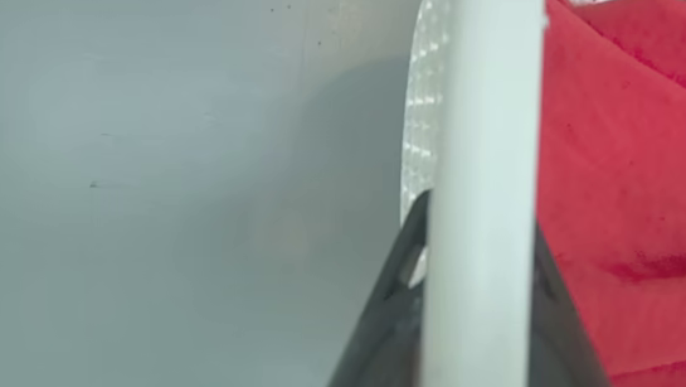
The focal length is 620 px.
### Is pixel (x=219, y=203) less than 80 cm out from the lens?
Yes

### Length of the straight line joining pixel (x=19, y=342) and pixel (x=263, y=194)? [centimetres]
15.9 cm

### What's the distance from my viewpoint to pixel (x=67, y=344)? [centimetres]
39.3 cm

